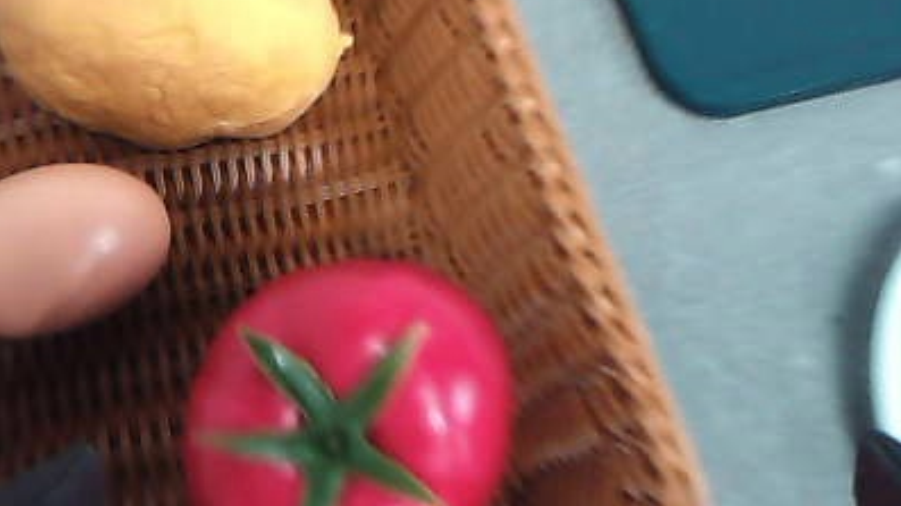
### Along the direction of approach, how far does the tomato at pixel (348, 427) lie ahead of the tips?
About 8.8 cm along the axis.

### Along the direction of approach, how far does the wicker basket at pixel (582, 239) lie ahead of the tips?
About 14.8 cm along the axis.

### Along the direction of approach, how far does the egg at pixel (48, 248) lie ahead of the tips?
About 13.8 cm along the axis.

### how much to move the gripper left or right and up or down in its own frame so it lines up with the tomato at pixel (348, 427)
To center the tomato at pixel (348, 427) on the tool axis, the gripper moves 3.1 cm to the left and 5.0 cm down.

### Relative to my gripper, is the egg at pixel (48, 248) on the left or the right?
Going by the photo, left.

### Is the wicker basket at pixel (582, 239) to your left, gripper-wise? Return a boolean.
false

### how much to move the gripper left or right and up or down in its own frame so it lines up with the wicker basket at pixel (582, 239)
Go 2.5 cm to the right and 2.9 cm down.

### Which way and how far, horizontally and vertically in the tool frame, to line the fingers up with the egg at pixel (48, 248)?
Aligning the claw with the egg at pixel (48, 248) in the gripper's own frame takes 11.1 cm to the left and 2.8 cm down.

